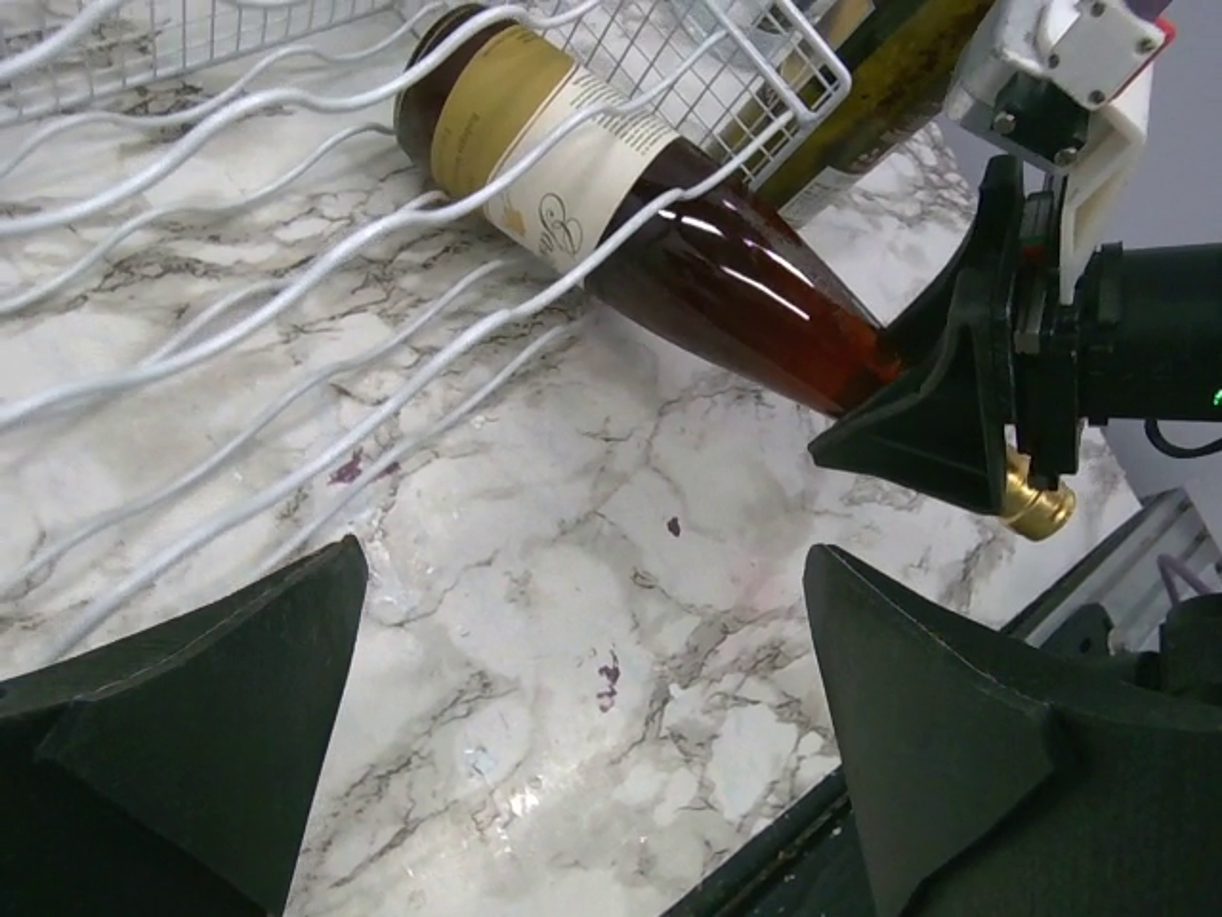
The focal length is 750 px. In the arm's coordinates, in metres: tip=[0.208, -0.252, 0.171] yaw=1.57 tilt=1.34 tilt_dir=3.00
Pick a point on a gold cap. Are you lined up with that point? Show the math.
Gold cap: at (1037, 514)
Spot straight below the gripper: (385, 675)
Gap right in the picture: about 0.215 m
Gap up in the picture: about 0.058 m
Picture right, in the arm's axes = (cos(yaw), sin(yaw)) = (cos(1.57), sin(1.57)) = (0.001, 1.000)
Picture up, in the arm's axes = (-sin(yaw), cos(yaw)) = (-1.000, 0.001)
Move = gap right * picture right + gap up * picture up = 0.215 * (0.001, 1.000) + 0.058 * (-1.000, 0.001) = (-0.058, 0.215) m
Goal = tip + move = (0.208, -0.252) + (-0.058, 0.215) = (0.150, -0.037) m
Distance to move = sqrt((-0.058)^2 + 0.215^2) = 0.223 m
Lined up (within 0.02 m)? 0.223 >= 0.02, so no
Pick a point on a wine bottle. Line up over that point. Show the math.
Wine bottle: at (715, 276)
Spot straight below the gripper: (385, 675)
Gap right in the picture: about 0.086 m
Gap up in the picture: about 0.145 m
Picture right, in the arm's axes = (cos(yaw), sin(yaw)) = (cos(1.57), sin(1.57)) = (0.001, 1.000)
Picture up, in the arm's axes = (-sin(yaw), cos(yaw)) = (-1.000, 0.001)
Move = gap right * picture right + gap up * picture up = 0.086 * (0.001, 1.000) + 0.145 * (-1.000, 0.001) = (-0.145, 0.086) m
Goal = tip + move = (0.208, -0.252) + (-0.145, 0.086) = (0.063, -0.166) m
Distance to move = sqrt((-0.145)^2 + 0.086^2) = 0.169 m
Lined up already (within 0.02 m)? 0.169 >= 0.02, so no
